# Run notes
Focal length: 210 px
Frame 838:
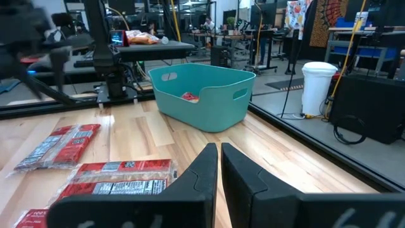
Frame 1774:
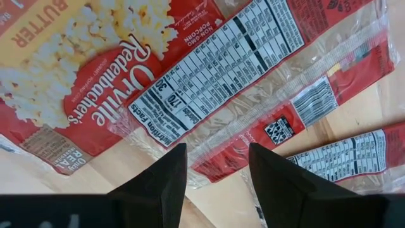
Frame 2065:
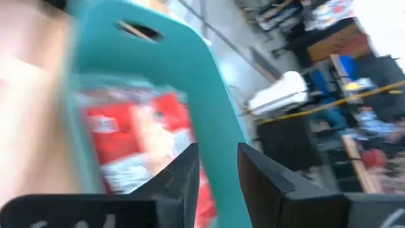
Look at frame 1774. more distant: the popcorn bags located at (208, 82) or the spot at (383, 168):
the spot at (383, 168)
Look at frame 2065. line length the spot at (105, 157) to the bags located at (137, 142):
32 mm
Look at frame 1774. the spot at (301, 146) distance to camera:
181 mm
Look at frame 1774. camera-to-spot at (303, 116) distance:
151 mm
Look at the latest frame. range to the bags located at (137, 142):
202 mm
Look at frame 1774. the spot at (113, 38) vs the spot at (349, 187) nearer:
the spot at (113, 38)
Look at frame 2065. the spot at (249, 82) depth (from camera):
2852 mm
